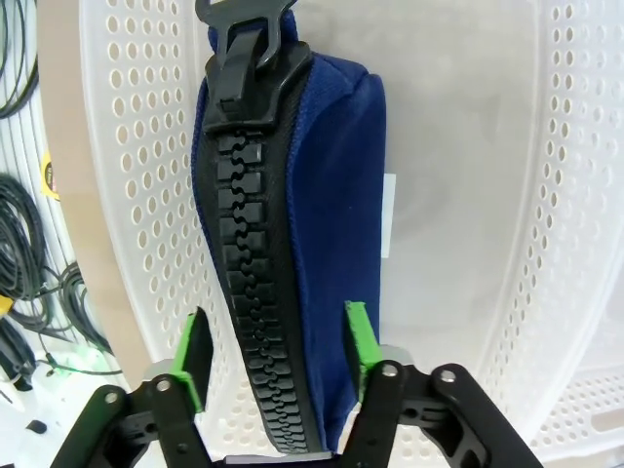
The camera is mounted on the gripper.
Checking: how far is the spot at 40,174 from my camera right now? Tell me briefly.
The camera is 12.6 in from the spot at 40,174.
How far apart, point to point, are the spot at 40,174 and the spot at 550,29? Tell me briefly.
I'd say 18.6 in.
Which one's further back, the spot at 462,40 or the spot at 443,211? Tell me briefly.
The spot at 443,211 is more distant.
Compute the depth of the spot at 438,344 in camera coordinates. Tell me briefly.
That's 8.9 in.
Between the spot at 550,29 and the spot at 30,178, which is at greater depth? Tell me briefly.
Probably the spot at 30,178.
